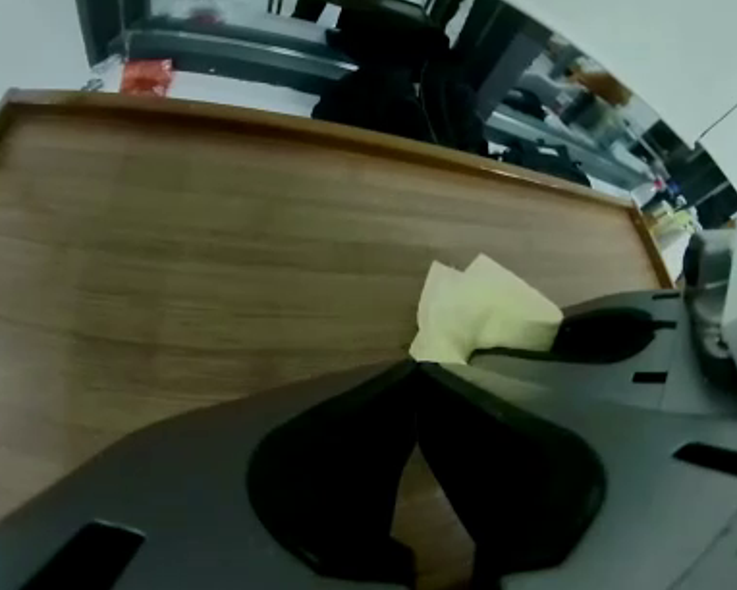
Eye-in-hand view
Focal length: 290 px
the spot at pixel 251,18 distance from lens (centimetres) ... 59
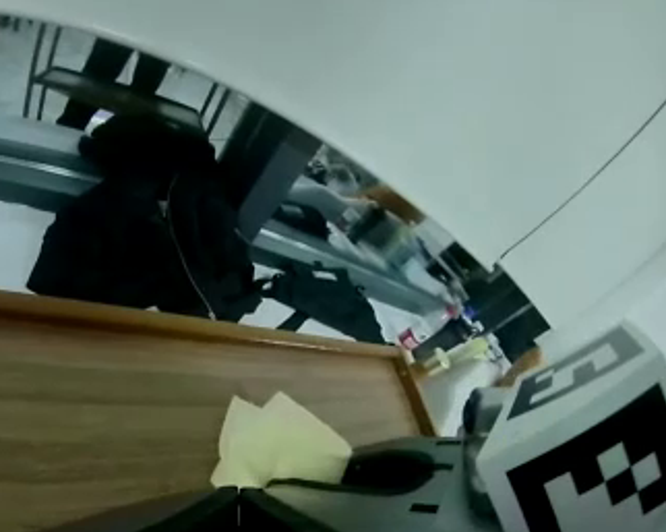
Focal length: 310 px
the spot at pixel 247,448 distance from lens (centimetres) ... 15
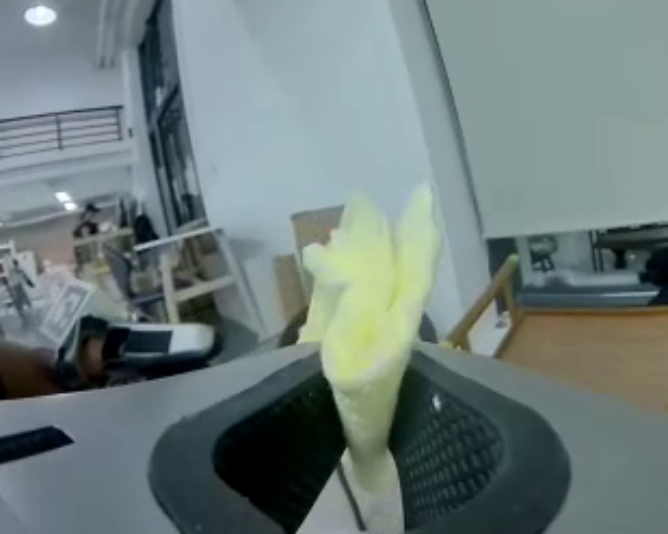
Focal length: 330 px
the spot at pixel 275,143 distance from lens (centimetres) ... 169
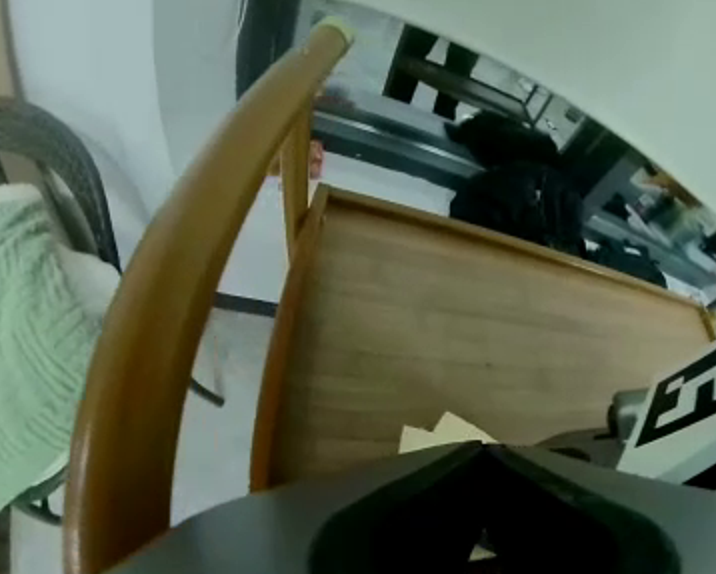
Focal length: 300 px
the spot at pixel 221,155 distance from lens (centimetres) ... 11
